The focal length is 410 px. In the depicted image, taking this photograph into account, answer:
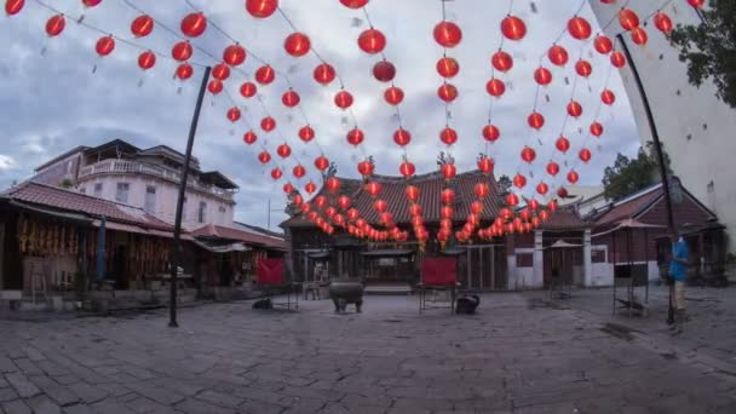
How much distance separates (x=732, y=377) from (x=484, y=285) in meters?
19.9

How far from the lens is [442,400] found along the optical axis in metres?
3.92

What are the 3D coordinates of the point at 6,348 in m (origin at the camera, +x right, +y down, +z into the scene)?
(-5.13, 2.00, 5.75)

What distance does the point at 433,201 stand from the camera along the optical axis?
1033 inches

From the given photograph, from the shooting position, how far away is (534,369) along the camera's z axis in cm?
491

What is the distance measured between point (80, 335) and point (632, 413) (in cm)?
831

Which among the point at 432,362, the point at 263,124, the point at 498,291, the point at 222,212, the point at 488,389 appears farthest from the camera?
the point at 222,212

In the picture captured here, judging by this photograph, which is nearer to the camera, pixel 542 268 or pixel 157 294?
pixel 157 294

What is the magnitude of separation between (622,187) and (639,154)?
2518 mm

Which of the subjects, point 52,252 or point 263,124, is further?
point 52,252

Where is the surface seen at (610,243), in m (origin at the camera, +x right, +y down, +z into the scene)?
(14.49, 2.20, 24.19)

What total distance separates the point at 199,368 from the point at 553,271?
650 inches

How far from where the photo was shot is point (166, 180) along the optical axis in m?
28.8

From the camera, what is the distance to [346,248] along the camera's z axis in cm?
2409

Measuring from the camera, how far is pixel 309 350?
20.5 feet

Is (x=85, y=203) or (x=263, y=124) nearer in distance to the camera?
(x=263, y=124)

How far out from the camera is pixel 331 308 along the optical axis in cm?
1391

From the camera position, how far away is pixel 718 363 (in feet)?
15.7

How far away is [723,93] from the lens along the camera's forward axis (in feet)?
33.0

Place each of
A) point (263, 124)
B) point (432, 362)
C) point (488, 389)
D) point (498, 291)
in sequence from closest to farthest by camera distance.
1. point (488, 389)
2. point (432, 362)
3. point (263, 124)
4. point (498, 291)

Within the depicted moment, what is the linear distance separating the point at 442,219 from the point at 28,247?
701 inches

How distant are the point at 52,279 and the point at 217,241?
7.99m

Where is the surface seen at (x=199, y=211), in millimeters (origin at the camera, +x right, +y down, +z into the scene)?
(-13245, 332, 31781)
